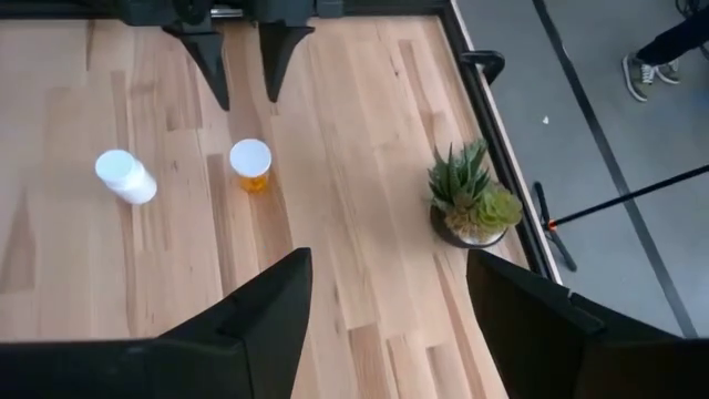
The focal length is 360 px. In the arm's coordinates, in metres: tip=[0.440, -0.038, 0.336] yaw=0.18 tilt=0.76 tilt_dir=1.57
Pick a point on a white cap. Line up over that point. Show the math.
White cap: pixel (249, 155)
Spot straight below the gripper: (320, 323)
Error right in the image ≈ -0.092 m
Error up in the image ≈ 0.172 m
Image right, in the arm's axes = (cos(yaw), sin(yaw)) = (cos(0.18), sin(0.18)) = (0.984, 0.179)
Image up, in the arm's axes = (-sin(yaw), cos(yaw)) = (-0.179, 0.984)
Move = error right × image right + error up × image up = -0.092 × (0.984, 0.179) + 0.172 × (-0.179, 0.984) = (-0.121, 0.153) m
New position = tip + move = (0.440, -0.038) + (-0.121, 0.153) = (0.319, 0.115) m
Length of the move = √((-0.121)² + 0.153²) = 0.195 m
Already lined up (within 0.02 m)? 0.195 ≥ 0.02, so no
